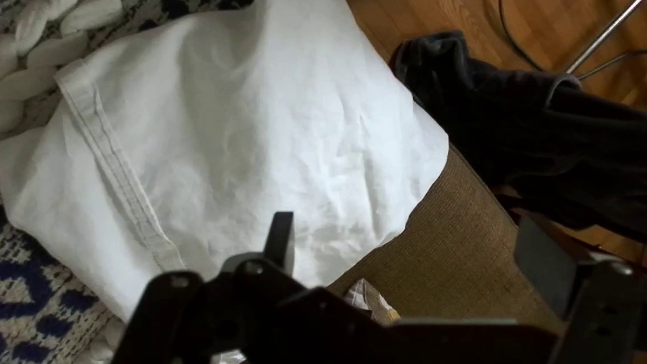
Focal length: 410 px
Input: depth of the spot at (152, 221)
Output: 9.1 inches.
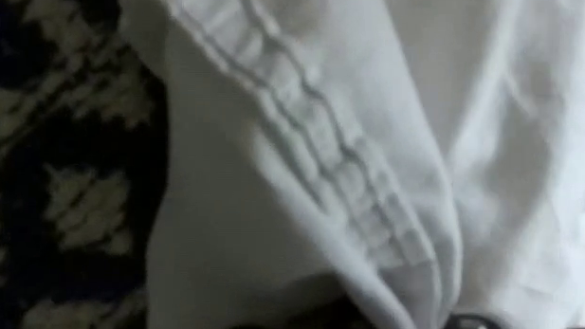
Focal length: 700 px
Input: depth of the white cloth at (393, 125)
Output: 5.0 inches.
